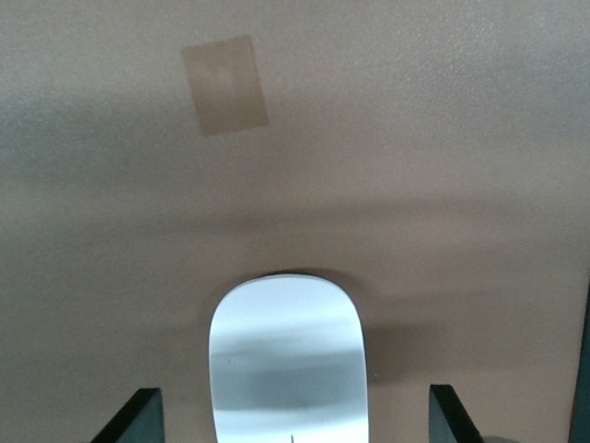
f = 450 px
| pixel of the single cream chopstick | single cream chopstick not visible |
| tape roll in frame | no |
